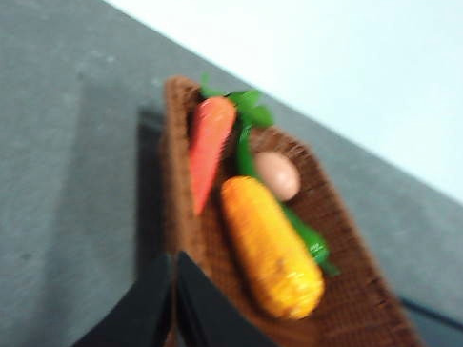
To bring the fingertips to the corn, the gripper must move 7 cm right, 10 cm down and 14 cm forward.
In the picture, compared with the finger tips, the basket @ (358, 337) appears lower.
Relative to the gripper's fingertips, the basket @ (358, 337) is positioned 14 cm right, 17 cm down and 15 cm forward.
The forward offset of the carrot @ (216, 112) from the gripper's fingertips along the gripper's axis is 29 cm.
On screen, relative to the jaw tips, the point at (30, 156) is higher.
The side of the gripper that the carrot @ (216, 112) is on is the right.
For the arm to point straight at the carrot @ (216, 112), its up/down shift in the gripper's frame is 3 cm down.
